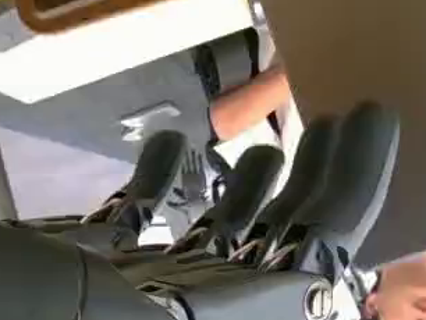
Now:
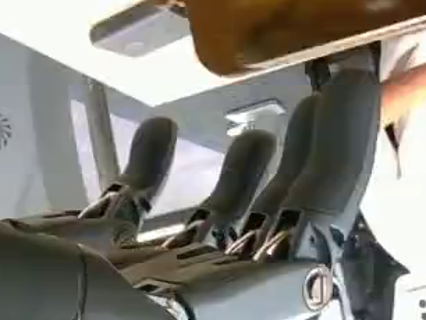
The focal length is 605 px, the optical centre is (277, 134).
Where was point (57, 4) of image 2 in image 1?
out of view
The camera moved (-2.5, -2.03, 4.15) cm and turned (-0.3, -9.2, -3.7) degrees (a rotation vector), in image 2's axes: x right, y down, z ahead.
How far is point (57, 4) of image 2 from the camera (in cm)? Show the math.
Match in image 1: out of view, so can't triangulate
Estimated depth ≈ 38.4 cm
